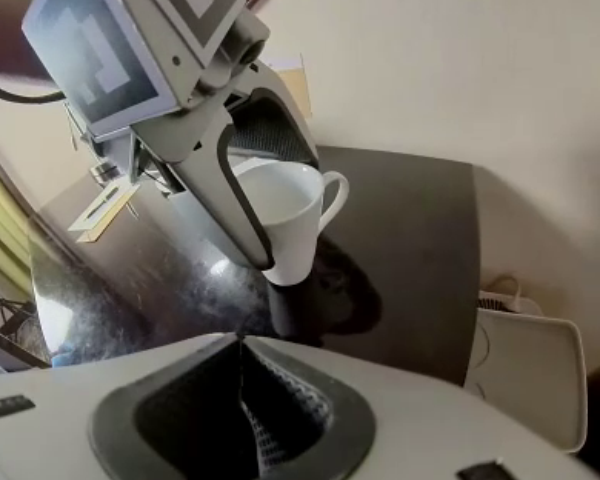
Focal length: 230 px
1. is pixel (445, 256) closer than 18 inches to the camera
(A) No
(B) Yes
B
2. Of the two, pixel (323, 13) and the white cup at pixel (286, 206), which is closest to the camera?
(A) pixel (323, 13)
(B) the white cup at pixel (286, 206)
B
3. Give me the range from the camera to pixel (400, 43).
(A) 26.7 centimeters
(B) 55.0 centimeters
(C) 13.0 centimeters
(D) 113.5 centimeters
A
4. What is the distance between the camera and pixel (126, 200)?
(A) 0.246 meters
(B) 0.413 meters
B
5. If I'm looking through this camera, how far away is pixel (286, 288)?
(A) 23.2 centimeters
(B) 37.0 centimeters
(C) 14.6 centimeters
A
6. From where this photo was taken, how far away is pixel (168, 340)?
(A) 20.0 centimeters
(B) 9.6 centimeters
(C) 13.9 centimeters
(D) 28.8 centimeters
A
